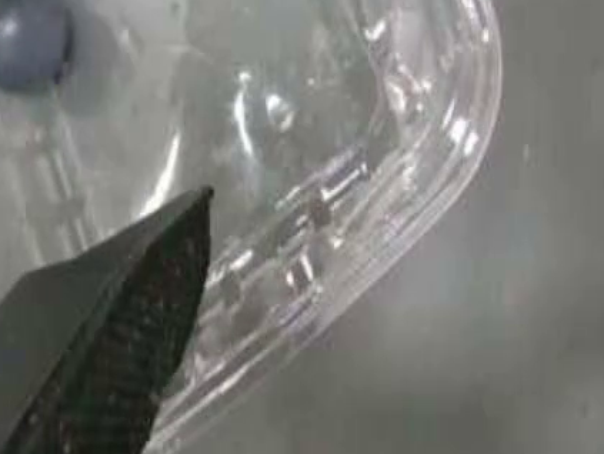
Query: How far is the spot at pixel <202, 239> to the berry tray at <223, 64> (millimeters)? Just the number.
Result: 46
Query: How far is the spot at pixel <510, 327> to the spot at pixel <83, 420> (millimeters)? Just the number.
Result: 83
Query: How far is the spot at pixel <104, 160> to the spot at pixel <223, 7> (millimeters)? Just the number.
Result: 35
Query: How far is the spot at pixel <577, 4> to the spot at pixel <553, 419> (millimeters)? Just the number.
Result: 68
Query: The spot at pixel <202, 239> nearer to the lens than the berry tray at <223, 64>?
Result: Yes.
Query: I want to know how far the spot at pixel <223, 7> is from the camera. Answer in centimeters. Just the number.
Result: 16.0
